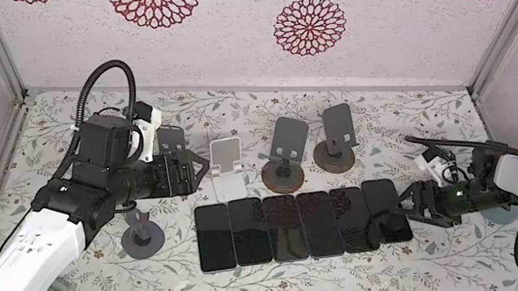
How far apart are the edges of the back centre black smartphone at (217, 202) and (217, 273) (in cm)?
15.4
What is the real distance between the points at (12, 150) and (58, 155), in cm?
12.9
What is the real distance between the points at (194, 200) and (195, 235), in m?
0.090
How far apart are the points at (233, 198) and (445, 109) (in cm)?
58.7
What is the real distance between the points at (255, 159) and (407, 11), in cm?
49.0
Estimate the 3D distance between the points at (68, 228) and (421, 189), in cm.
65.9
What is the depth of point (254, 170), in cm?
108.2
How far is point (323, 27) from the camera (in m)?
1.153
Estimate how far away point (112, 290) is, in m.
0.908
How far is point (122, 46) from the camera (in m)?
1.185
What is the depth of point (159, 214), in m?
1.014
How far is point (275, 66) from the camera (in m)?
1.241
